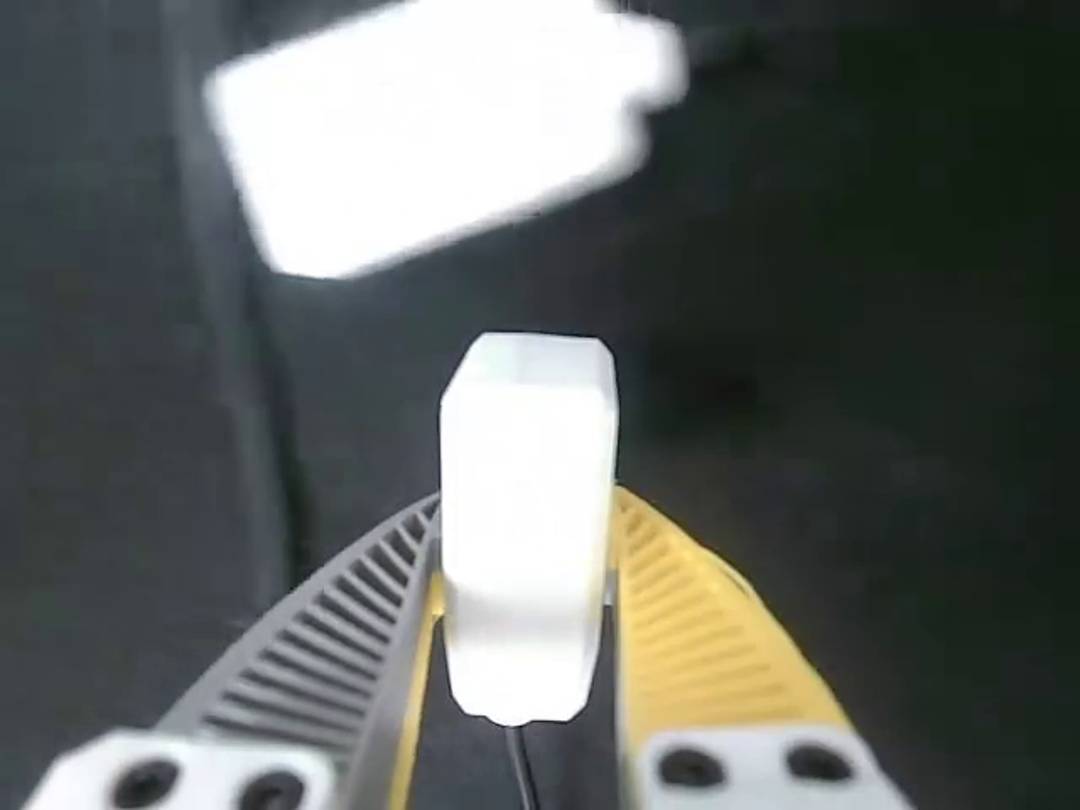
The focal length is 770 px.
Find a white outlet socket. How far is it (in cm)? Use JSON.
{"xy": [441, 137], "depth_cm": 10.6}
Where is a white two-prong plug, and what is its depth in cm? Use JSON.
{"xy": [527, 540], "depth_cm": 10.3}
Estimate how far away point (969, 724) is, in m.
0.145
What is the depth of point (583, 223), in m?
0.125
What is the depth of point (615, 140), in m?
0.114
